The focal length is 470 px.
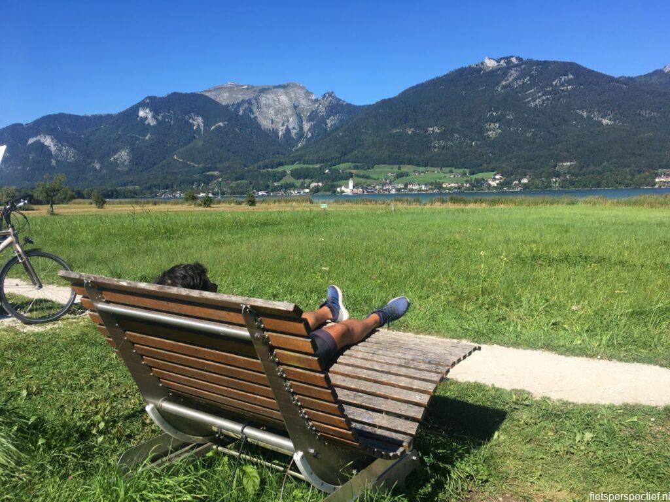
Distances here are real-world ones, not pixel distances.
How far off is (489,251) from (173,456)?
9.39m

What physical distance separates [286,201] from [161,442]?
49994 millimetres

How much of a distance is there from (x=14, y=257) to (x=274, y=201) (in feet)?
154

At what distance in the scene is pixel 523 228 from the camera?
16.9m

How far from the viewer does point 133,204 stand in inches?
1700

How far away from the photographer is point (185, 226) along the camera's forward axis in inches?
755

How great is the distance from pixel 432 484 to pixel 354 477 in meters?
0.82

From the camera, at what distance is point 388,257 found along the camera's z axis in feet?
34.6

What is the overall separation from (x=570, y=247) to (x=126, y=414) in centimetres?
1112

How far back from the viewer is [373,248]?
464 inches

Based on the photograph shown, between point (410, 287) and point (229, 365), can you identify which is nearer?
point (229, 365)

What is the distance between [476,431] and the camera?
3.66 meters

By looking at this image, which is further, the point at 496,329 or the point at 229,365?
the point at 496,329

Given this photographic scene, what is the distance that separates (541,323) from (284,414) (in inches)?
198

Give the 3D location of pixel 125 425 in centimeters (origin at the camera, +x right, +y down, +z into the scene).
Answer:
(-162, 135, 367)

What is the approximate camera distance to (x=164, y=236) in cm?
1675

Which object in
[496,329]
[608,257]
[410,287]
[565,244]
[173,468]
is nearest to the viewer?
[173,468]

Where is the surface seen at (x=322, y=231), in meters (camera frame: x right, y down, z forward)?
(-0.44, -0.70, 17.27)

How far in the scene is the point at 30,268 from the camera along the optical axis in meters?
6.84

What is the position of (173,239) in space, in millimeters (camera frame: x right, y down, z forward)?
(-5483, -389, 16141)

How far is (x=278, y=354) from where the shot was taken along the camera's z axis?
6.19 feet

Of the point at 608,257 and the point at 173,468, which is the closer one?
the point at 173,468

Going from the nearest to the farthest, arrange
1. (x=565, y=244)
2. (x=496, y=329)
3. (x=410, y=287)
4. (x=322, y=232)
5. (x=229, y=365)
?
1. (x=229, y=365)
2. (x=496, y=329)
3. (x=410, y=287)
4. (x=565, y=244)
5. (x=322, y=232)
